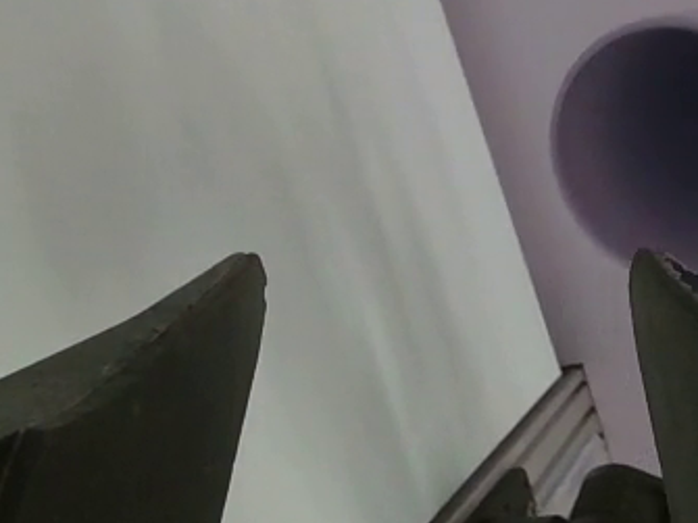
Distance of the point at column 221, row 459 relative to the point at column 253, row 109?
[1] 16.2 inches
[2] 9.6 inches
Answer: 1
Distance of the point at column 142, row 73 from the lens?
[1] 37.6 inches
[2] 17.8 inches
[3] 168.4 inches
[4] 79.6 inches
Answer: 2
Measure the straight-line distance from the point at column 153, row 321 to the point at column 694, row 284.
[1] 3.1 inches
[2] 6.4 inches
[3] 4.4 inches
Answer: 1
